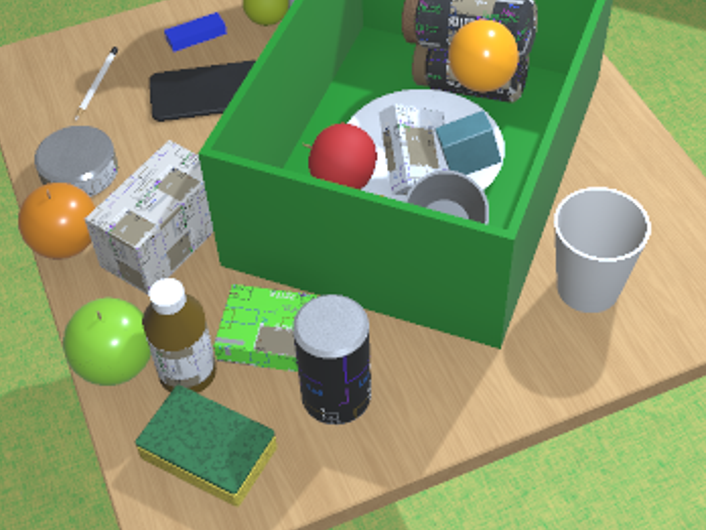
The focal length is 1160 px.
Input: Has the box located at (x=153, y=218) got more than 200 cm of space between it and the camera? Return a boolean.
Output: False
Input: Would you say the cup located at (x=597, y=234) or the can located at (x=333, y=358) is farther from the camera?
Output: cup
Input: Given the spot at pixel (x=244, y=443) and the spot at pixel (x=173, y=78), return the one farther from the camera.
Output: spot at pixel (x=173, y=78)
